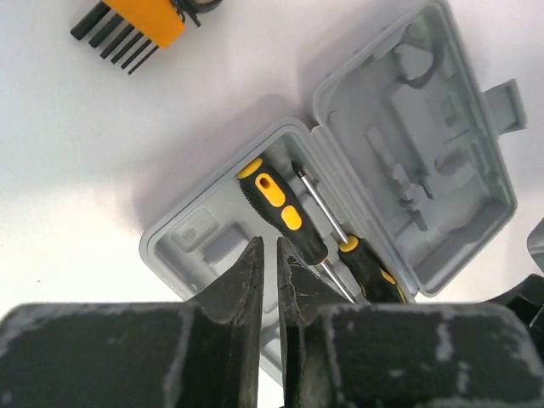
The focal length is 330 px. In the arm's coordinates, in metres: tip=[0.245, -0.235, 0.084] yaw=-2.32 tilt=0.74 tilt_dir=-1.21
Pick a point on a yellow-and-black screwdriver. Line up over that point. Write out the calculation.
Yellow-and-black screwdriver: at (265, 189)
Where the gripper would land: (229, 210)
Offset right in the picture: about 0.016 m
Offset up in the picture: about 0.018 m
Picture right, in the arm's axes = (cos(yaw), sin(yaw)) = (cos(-2.32), sin(-2.32)) = (-0.681, -0.732)
Picture up, in the arm's axes = (-sin(yaw), cos(yaw)) = (0.732, -0.681)
Move = offset right * picture right + offset up * picture up = 0.016 * (-0.681, -0.732) + 0.018 * (0.732, -0.681) = (0.002, -0.024) m
New position = tip + move = (0.245, -0.235) + (0.002, -0.024) = (0.247, -0.259) m
Distance to move = sqrt(0.002^2 + (-0.024)^2) = 0.024 m
Already lined up (within 0.02 m)? 0.024 >= 0.02, so no
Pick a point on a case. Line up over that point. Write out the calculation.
Case: at (401, 156)
Where the gripper would land: (229, 210)
Offset right in the picture: about 0.130 m
Offset up in the picture: about 0.031 m
Picture right, in the arm's axes = (cos(yaw), sin(yaw)) = (cos(-2.32), sin(-2.32)) = (-0.681, -0.732)
Picture up, in the arm's axes = (-sin(yaw), cos(yaw)) = (0.732, -0.681)
Move = offset right * picture right + offset up * picture up = 0.130 * (-0.681, -0.732) + 0.031 * (0.732, -0.681) = (-0.066, -0.116) m
New position = tip + move = (0.245, -0.235) + (-0.066, -0.116) = (0.179, -0.351) m
Distance to move = sqrt((-0.066)^2 + (-0.116)^2) = 0.133 m
Already lined up (within 0.02 m)? 0.133 >= 0.02, so no
